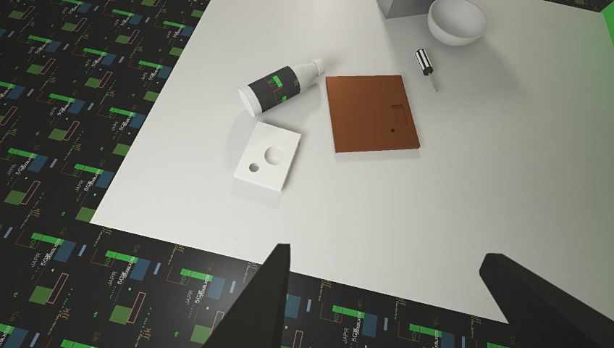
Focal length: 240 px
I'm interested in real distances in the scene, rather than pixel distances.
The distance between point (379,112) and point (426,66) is 5.9 inches.
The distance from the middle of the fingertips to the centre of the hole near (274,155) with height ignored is 7.2 inches.
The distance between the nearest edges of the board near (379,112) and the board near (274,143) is 2.3 inches.
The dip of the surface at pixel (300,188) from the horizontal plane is 0°.
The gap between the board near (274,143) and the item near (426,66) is 11.3 inches.
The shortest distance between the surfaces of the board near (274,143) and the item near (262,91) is 0.3 inches.
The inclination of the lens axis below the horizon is 70°.
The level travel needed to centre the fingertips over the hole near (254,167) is 7.2 inches.
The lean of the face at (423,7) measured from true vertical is 0°.
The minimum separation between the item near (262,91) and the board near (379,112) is 0.4 inches.
